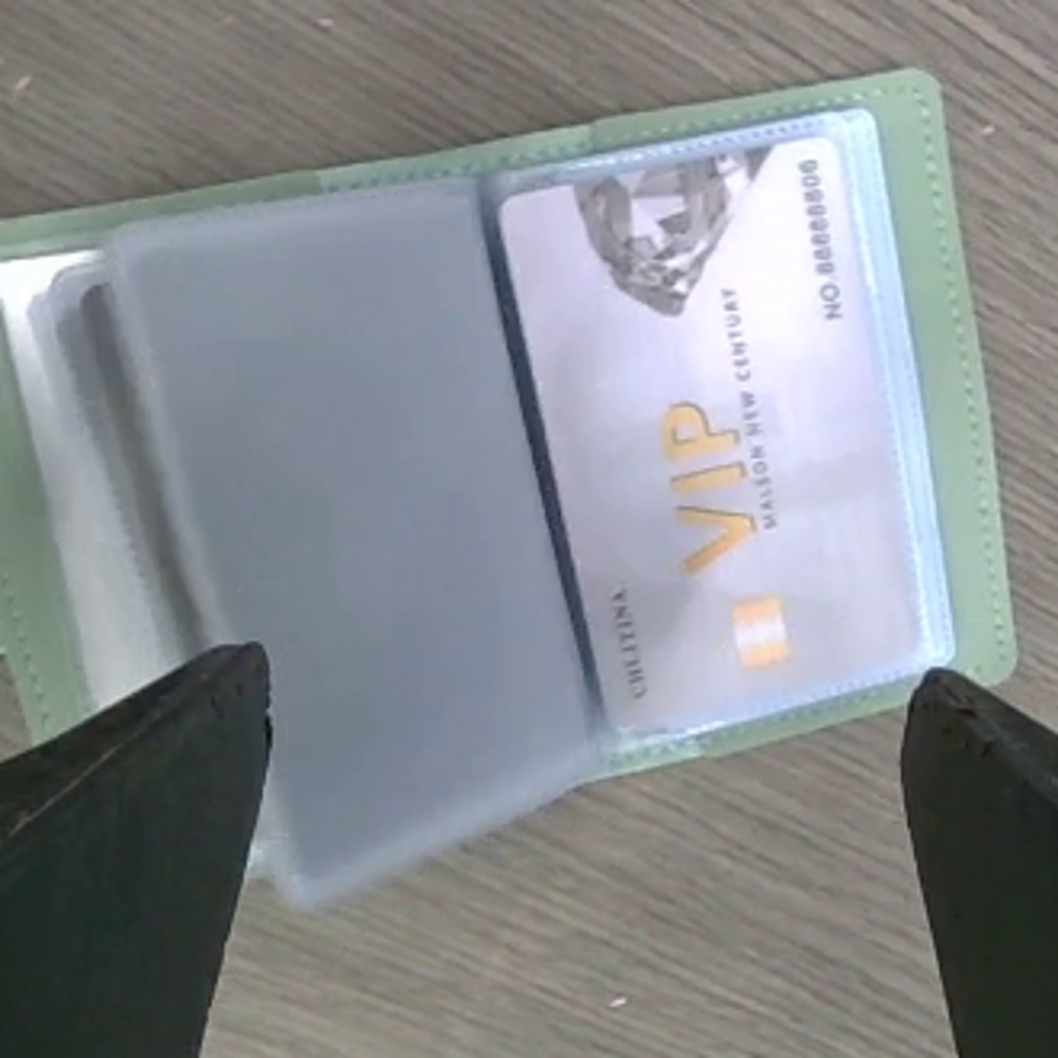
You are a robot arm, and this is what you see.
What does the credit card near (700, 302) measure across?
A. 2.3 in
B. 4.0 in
A
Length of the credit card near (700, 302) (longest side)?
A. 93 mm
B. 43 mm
A
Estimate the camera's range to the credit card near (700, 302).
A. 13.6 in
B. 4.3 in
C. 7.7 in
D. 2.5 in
C
